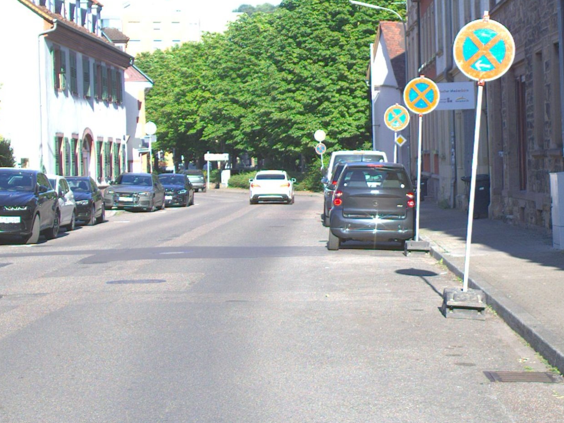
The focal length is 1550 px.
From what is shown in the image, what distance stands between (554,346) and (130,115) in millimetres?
61881

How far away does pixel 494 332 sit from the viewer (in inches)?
577

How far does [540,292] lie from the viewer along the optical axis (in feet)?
55.2

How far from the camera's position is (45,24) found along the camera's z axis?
188ft

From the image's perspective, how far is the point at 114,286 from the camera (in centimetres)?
1999

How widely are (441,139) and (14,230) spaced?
26.7m

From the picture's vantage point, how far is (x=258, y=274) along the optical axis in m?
21.6

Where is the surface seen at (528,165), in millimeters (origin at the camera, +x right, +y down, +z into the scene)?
(5371, -998, 33766)

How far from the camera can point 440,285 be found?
19.2 meters

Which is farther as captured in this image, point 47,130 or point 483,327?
point 47,130

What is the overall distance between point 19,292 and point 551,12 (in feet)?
42.6

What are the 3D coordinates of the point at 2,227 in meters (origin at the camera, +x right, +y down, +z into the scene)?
(-5.87, 0.33, 32.74)

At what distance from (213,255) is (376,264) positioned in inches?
151

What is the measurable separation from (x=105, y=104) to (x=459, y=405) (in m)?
57.1

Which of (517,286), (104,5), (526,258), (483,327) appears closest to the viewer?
(483,327)

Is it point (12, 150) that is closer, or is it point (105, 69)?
point (12, 150)

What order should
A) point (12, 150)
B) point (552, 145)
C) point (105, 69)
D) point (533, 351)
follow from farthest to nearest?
point (105, 69) > point (12, 150) > point (552, 145) > point (533, 351)

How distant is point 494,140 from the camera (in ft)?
132

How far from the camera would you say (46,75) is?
57232 mm

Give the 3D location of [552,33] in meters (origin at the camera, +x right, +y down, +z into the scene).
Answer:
(4.96, -3.23, 28.38)

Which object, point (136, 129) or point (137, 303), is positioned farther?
point (136, 129)

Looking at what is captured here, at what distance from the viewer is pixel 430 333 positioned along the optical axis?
14.5 meters

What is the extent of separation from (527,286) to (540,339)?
4.10 meters
